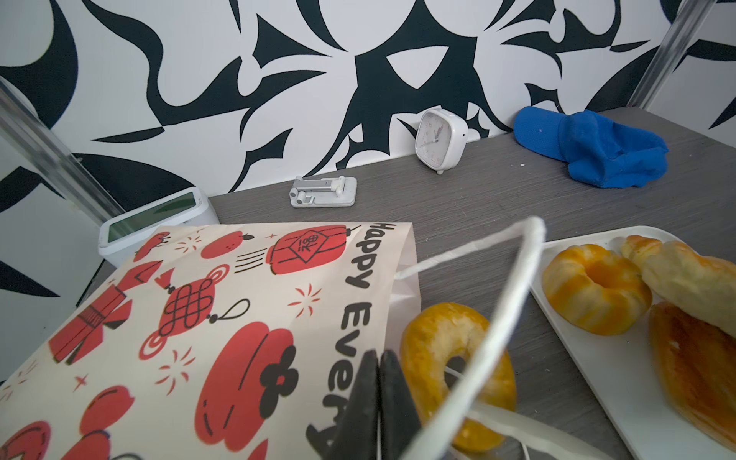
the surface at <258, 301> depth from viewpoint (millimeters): 144
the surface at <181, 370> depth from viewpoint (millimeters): 126
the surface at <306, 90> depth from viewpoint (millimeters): 446
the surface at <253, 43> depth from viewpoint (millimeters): 387
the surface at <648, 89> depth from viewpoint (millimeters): 622
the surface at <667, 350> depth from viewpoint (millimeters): 242
